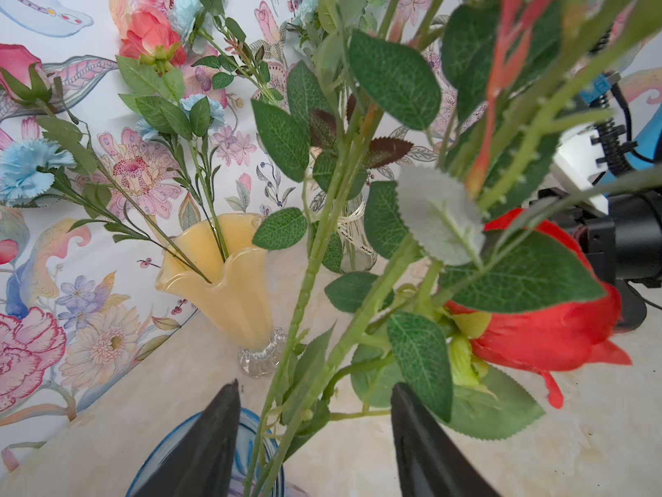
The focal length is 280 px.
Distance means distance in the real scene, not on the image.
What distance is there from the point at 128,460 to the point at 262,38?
28.23 inches

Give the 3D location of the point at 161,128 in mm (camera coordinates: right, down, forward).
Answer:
(-238, -158, 374)

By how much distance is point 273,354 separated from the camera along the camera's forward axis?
458 mm

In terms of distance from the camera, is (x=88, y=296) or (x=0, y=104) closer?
(x=0, y=104)

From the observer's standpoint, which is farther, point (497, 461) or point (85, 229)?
point (85, 229)

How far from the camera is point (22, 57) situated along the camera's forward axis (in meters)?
0.28

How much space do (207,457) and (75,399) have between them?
1.865ft

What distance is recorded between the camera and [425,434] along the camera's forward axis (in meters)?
0.07

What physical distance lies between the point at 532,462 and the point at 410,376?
1.173 feet

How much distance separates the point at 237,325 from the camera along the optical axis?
0.37 meters

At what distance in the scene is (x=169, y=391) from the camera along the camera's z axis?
453 millimetres

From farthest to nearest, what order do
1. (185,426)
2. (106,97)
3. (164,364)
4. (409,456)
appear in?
1. (164,364)
2. (106,97)
3. (185,426)
4. (409,456)

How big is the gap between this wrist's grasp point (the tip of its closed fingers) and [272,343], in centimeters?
38.2

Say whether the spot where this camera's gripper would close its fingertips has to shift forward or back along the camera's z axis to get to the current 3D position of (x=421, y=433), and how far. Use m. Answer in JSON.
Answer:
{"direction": "back", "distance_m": 0.022}

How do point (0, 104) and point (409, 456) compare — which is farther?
point (0, 104)

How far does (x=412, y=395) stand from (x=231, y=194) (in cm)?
57.0

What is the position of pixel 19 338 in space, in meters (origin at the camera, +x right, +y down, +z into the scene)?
(-0.435, 0.118, 0.367)

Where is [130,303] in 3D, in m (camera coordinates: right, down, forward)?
(-0.352, 0.090, 0.470)

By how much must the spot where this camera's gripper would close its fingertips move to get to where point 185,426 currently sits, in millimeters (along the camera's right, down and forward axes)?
(-101, 73, 104)

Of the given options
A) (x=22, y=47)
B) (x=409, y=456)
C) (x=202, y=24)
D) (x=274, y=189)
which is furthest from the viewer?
(x=274, y=189)

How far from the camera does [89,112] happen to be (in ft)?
1.21

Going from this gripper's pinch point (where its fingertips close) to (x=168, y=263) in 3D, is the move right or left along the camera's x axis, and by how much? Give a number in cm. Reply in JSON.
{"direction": "left", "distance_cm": 20.0}

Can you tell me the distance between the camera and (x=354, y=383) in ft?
0.43

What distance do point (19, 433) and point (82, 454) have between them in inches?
3.89

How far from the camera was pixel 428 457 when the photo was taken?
69mm

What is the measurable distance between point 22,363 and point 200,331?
24.4 cm

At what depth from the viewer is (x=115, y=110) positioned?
39.0 centimetres
